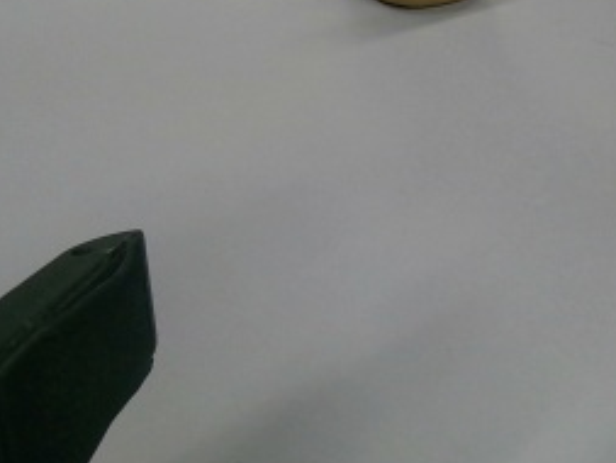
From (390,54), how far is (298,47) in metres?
0.045

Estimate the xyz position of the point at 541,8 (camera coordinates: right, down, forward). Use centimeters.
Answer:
(14.0, -13.3, 30.1)

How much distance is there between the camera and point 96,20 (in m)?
0.259

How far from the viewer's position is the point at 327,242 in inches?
7.02

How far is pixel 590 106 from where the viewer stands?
239 millimetres

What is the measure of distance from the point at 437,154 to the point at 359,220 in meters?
0.050

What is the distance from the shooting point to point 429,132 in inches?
8.62

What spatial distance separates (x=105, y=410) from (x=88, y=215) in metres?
0.117

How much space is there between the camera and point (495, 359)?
0.502ft

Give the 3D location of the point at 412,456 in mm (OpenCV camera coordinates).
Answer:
(27, 58, 135)

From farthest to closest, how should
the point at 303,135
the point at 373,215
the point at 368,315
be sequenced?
the point at 303,135, the point at 373,215, the point at 368,315

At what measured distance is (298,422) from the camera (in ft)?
0.456

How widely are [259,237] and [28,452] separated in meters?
0.119

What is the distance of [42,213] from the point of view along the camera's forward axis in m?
0.180

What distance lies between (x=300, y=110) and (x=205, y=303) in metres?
0.099

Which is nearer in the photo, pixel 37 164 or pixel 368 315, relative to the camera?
pixel 368 315

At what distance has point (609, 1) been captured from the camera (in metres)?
0.315

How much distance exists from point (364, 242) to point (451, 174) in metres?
0.052

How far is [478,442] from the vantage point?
0.137 metres

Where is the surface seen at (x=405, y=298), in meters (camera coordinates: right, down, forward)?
(0.031, 0.021, 0.165)

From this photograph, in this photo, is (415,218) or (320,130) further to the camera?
(320,130)

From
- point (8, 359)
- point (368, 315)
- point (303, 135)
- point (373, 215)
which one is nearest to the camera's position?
point (8, 359)

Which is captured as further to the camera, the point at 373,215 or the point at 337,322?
the point at 373,215
